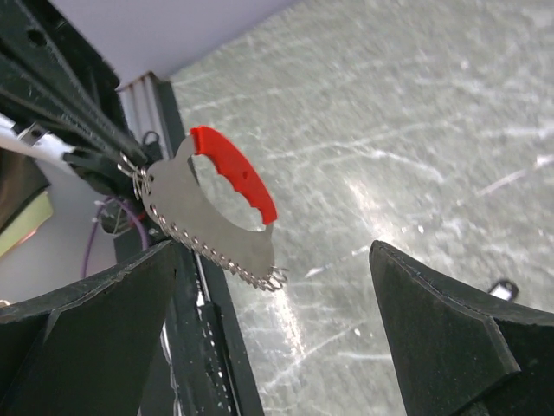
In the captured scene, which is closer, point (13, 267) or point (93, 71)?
point (93, 71)

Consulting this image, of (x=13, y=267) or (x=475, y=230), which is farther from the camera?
(x=13, y=267)

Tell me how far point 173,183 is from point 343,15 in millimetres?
543

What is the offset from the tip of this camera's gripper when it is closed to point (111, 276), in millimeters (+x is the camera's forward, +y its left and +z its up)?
(-47, 46, -3)

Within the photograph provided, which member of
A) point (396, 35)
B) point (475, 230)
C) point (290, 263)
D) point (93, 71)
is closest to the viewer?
point (93, 71)

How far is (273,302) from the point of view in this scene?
1.407ft

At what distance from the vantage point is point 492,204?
0.393 meters

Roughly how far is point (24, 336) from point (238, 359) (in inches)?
15.30

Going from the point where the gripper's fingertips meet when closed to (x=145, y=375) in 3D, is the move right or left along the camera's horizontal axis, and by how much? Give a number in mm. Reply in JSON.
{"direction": "left", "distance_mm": 43}

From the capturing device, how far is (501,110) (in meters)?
0.436

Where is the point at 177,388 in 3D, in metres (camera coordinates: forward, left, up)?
(0.418, 0.132, -0.225)

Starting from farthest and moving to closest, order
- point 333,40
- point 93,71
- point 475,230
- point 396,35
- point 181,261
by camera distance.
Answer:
point 333,40, point 396,35, point 181,261, point 475,230, point 93,71

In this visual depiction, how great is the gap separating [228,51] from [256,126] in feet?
0.696

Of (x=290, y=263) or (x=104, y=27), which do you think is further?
(x=104, y=27)

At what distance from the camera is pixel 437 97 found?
0.474 meters

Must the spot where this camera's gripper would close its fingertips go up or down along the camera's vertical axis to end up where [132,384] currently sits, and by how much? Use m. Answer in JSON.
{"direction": "down", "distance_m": 0.038}

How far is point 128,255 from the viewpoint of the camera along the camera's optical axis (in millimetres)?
529

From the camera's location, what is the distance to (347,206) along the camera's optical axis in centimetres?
45.0

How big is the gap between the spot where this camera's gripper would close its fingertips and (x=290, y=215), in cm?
32.4

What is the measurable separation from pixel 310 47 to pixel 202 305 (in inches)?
18.27

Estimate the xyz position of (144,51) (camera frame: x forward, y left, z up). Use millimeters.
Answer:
(673, 276, 308)

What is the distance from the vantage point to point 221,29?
0.689 metres

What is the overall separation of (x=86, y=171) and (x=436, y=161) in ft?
1.497

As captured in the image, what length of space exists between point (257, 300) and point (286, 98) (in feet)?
1.079

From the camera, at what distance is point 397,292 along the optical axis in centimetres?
11.5

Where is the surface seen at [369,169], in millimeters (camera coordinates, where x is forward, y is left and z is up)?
(463, -117, 50)

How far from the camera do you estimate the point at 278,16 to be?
2.176 ft
